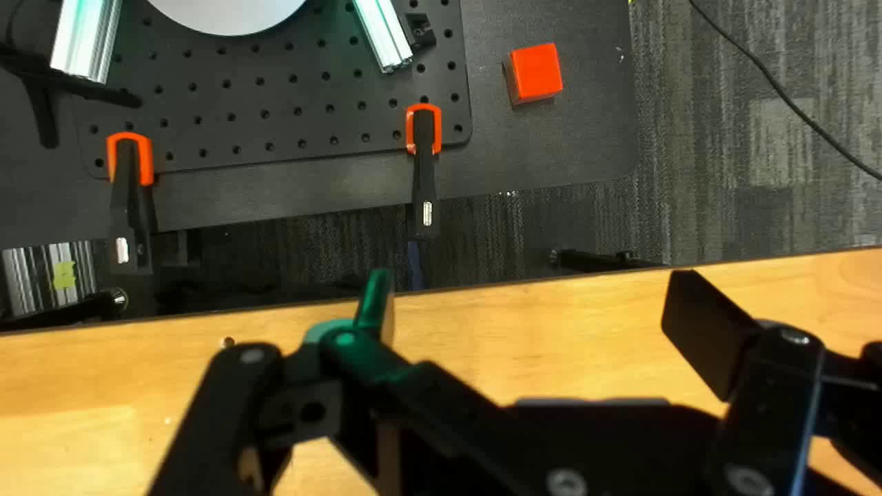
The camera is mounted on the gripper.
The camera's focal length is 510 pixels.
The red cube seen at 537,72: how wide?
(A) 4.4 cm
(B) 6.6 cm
(A) 4.4 cm
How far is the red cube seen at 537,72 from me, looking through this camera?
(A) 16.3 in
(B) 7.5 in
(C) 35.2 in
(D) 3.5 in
(A) 16.3 in
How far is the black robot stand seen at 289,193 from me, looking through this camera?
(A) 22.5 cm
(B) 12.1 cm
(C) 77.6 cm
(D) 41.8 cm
(D) 41.8 cm
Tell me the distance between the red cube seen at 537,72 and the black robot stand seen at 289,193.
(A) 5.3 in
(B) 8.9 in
(B) 8.9 in
